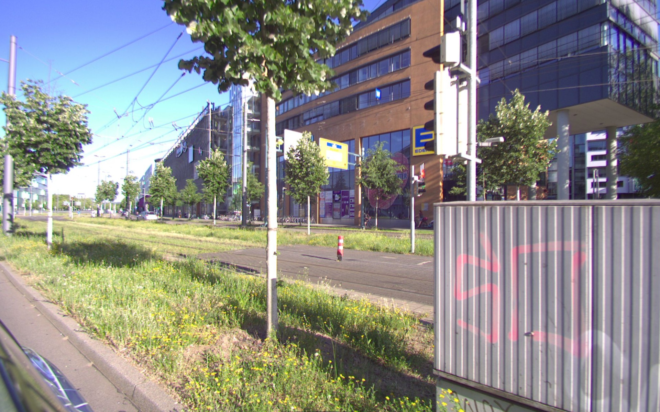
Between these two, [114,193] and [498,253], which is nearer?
[498,253]

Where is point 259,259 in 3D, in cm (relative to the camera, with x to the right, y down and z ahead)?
(-224, 183, 1174)

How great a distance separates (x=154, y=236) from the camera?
938 inches

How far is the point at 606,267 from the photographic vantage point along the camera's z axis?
10.3m

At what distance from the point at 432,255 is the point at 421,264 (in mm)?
2155

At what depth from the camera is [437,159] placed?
3431 centimetres

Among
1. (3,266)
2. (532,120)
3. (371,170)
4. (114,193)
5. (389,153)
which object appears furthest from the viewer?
(114,193)

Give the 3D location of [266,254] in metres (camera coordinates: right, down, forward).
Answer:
(-2.22, 1.85, 13.04)

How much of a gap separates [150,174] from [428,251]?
32.2 m

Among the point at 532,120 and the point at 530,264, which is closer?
the point at 530,264

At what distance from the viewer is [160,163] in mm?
36156

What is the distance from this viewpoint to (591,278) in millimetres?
8557

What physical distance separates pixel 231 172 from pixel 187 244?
1193 centimetres

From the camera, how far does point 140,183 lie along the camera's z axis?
44629 millimetres

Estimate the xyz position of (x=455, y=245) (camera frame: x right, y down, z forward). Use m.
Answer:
(5.68, 1.74, 14.87)

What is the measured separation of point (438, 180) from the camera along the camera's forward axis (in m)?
34.3

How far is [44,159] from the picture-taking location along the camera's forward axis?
10.9 meters

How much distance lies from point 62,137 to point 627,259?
1885 cm

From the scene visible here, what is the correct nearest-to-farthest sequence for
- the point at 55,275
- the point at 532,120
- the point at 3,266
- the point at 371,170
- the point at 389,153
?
1. the point at 55,275
2. the point at 3,266
3. the point at 532,120
4. the point at 371,170
5. the point at 389,153

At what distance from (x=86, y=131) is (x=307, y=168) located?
11.2 metres

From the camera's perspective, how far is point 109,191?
170ft

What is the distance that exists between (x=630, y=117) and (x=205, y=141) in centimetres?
6826
